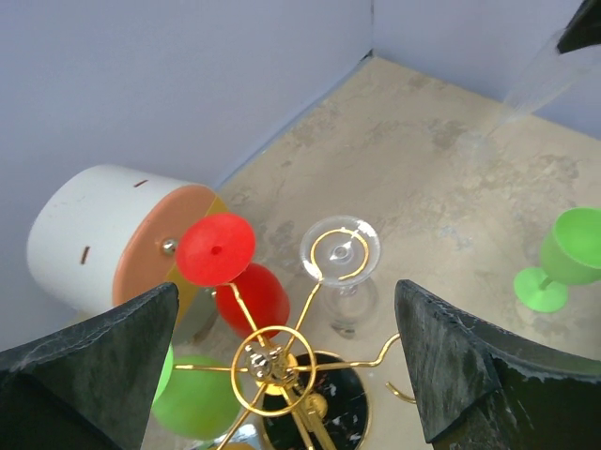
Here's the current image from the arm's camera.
[INFO] the spot at (235, 96) behind the spot at (189, 359) (depth) (cm): 35
[INFO] closest to lens, the spot at (343, 281) or the spot at (365, 333): spot at (343, 281)
[INFO] the spot at (189, 359) ↔ the spot at (235, 96) distance (cm): 53
[INFO] further back: the spot at (94, 108) or the spot at (127, 335): spot at (94, 108)
[INFO] the spot at (127, 335) to the spot at (365, 333) straight line (cm): 51
